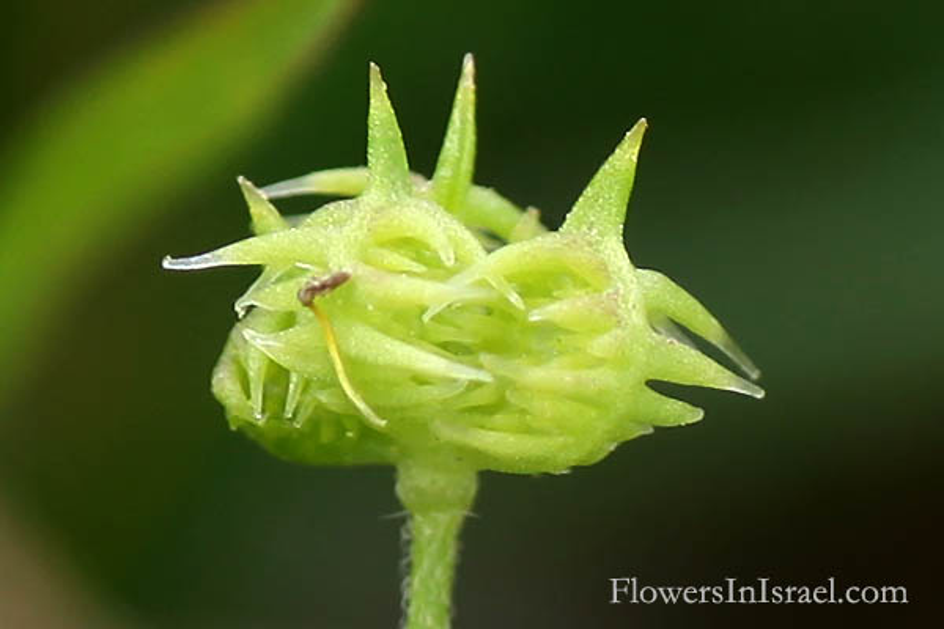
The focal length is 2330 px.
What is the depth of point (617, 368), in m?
0.043
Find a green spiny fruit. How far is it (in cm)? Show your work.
Position in the image: (453, 316)
Edge pixels: (165, 264), (751, 364)
Apparent size = sqrt((751 - 165)^2 + (364 - 264)^2) = 594 px
Physical size ≈ 1.1 cm
Depth = focal length * physical size / apparent size = 2330 * 1.1 / 594 = 4.3 cm
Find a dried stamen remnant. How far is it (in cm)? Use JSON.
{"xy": [332, 340], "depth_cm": 4.2}
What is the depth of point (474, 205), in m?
0.047
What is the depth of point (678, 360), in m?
0.043
